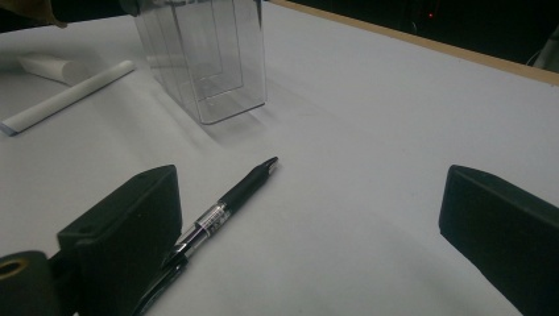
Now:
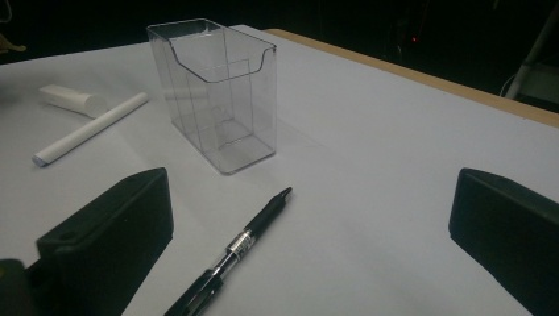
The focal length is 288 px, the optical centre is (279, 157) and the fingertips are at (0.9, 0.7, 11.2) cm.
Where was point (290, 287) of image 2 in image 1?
[265, 267]
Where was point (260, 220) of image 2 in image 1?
[238, 192]
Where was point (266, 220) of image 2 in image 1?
[245, 192]
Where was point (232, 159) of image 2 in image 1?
[215, 110]
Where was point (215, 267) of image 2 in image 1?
[181, 243]
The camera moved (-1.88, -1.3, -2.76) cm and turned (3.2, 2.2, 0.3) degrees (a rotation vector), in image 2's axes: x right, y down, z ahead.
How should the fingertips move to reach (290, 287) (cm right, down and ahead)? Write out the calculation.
Match in image 1: (265, 267)
Lens distortion: small
With the camera's turn undone = (265, 267) rotated by (-3.2, -2.2, -0.3) degrees = (254, 286)
Shift in x = 254 - 290 = -36 px
Pixels from centre = 254 - 279 = -25 px
Depth = (focal length * move right - pixels from centre * move ahead) / shift = (288 * (-1.88) - (-25) * (-2.76)) / (-36) = (-541.44 - 69) / (-36) = -610.44 / (-36) = 17.0 cm
Right of the camera = (x - centre x) * depth / focal length = (290 - 279) * 17.0 / 288 = 0.6 cm
Down from the camera = (y - centre y) * depth / focal length = (287 - 157) * 17.0 / 288 = 7.7 cm
From the fingertips = (right, down, depth) - fingertips = (0.6, 7.7, 17.0) - (0.9, 0.7, 11.2) = (-0.3, 7.0, 5.8) cm
Would closing now pinch that exact spot? no
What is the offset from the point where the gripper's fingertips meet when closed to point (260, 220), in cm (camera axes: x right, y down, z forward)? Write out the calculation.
Match in image 1: (238, 192)
Lens distortion: small
With the camera's turn undone = (238, 192) rotated by (-3.2, -2.2, -0.3) degrees = (226, 209)
Shift in x = 226 - 260 = -34 px
Pixels from centre = 226 - 279 = -53 px
Depth = (focal length * move right - pixels from centre * move ahead) / shift = (288 * (-1.88) - (-53) * (-2.76)) / (-34) = (-541.44 - 146.28) / (-34) = -687.72 / (-34) = 20.2 cm
Right of the camera = (x - centre x) * depth / focal length = (260 - 279) * 20.2 / 288 = -1.3 cm
Down from the camera = (y - centre y) * depth / focal length = (220 - 157) * 20.2 / 288 = 4.4 cm
From the fingertips = (right, down, depth) - fingertips = (-1.3, 4.4, 20.2) - (0.9, 0.7, 11.2) = (-2.2, 3.7, 9.0) cm
Would closing now pinch that exact spot? no
